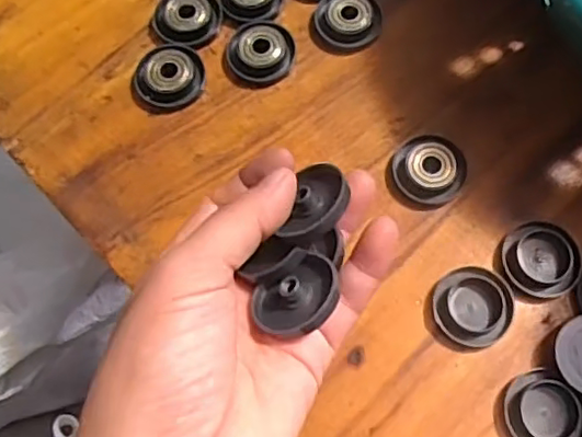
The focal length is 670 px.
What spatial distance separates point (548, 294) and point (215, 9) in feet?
0.675

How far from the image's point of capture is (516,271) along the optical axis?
0.277 metres

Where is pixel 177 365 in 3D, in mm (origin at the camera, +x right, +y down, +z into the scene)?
(-32, 41, 191)

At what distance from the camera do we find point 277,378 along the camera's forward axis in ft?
0.731

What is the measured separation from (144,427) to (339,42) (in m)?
0.205

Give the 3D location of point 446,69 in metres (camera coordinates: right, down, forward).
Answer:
(0.076, -0.072, 0.317)

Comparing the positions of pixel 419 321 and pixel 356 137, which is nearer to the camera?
pixel 419 321

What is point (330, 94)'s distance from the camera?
1.033ft

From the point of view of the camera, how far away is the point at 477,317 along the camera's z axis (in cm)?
27.5

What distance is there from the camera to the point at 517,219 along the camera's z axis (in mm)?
290

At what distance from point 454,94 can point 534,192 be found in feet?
0.197

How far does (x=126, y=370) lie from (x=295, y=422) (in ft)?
0.195

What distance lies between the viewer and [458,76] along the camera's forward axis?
316 millimetres

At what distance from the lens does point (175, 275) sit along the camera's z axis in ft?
0.664

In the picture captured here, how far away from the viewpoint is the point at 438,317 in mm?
272

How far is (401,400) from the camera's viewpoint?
269 mm

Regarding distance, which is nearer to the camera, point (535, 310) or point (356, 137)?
point (535, 310)

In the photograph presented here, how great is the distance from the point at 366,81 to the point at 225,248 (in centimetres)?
14.1

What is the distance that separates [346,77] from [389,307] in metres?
0.112

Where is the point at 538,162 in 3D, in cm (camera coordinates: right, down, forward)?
(11.4, -2.6, 30.0)

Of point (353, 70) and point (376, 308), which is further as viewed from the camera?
point (353, 70)
